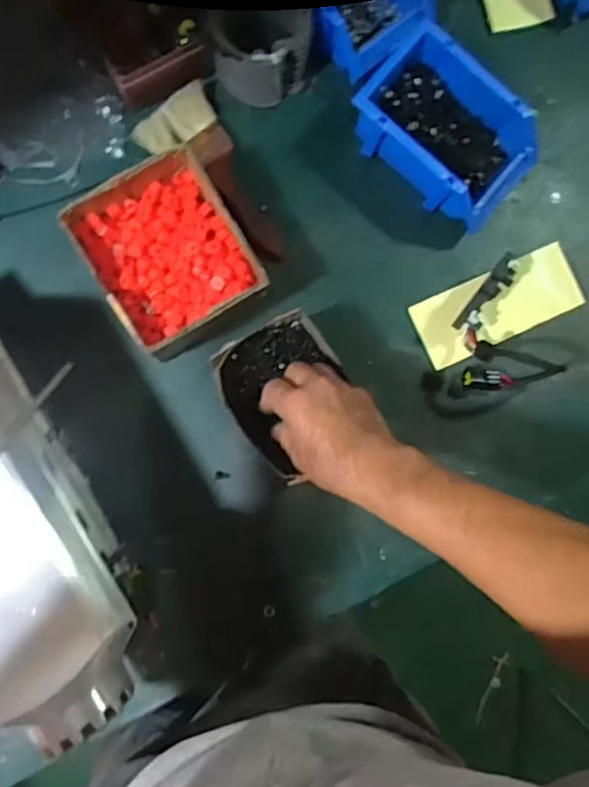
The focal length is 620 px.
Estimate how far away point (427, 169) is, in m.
0.605
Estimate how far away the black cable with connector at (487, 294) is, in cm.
64.2
